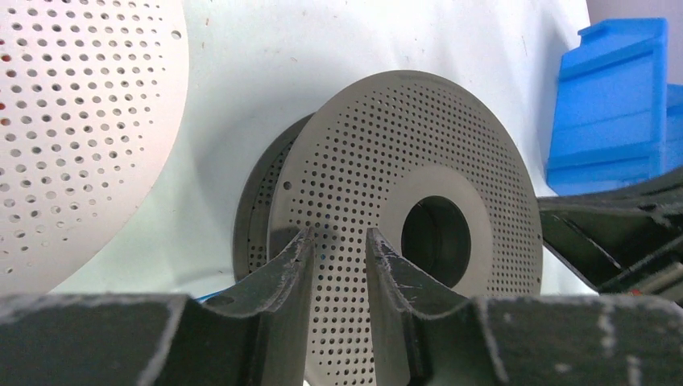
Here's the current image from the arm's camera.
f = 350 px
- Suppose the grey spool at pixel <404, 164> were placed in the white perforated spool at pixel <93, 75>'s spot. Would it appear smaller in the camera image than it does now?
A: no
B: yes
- A
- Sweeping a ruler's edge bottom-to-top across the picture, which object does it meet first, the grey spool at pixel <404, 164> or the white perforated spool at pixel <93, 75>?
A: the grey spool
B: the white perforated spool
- A
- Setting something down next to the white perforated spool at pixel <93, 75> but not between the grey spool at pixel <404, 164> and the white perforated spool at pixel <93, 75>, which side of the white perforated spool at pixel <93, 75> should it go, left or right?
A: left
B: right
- A
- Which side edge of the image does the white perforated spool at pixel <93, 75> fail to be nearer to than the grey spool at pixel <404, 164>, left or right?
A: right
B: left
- A
